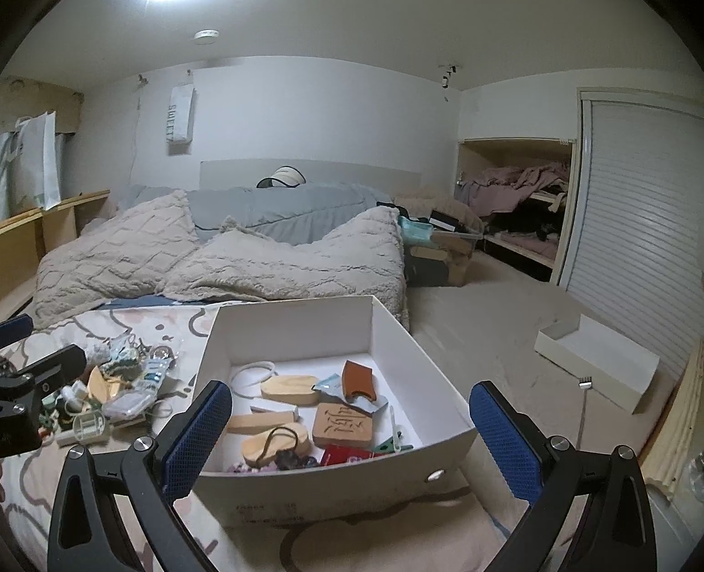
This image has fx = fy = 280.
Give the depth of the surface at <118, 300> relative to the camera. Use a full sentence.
From the viewpoint of this photo, the surface at <118, 300> is 59.8 cm away.

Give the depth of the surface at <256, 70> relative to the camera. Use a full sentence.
From the viewpoint of this photo, the surface at <256, 70> is 102.1 cm away.

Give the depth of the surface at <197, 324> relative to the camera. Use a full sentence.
From the viewpoint of this photo, the surface at <197, 324> is 54.6 cm away.

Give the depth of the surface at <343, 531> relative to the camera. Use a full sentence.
From the viewpoint of this photo, the surface at <343, 531> is 20.1 cm away.

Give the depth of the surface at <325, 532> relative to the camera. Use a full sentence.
From the viewpoint of this photo, the surface at <325, 532> is 19.8 cm away.

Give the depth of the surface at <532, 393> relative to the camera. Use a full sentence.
From the viewpoint of this photo, the surface at <532, 393> is 41.4 cm away.

